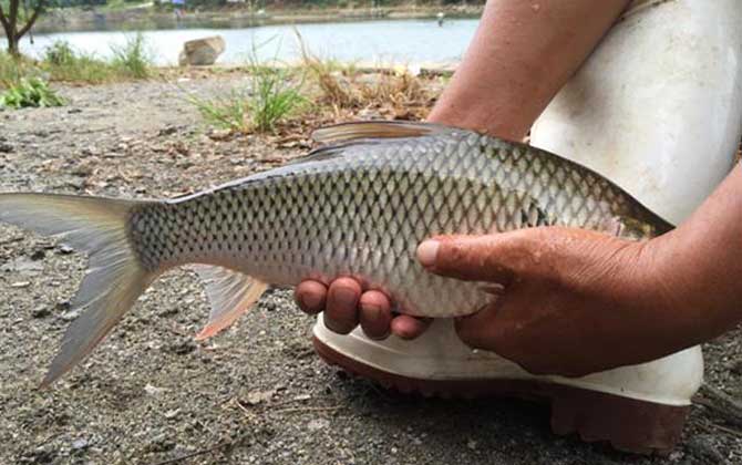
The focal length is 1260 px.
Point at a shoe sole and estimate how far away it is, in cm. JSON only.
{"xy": [563, 400], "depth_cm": 93.5}
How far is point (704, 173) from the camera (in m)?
0.95
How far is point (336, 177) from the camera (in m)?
0.93
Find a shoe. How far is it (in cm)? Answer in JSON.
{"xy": [573, 401], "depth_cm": 93.4}
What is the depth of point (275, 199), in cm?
93.1
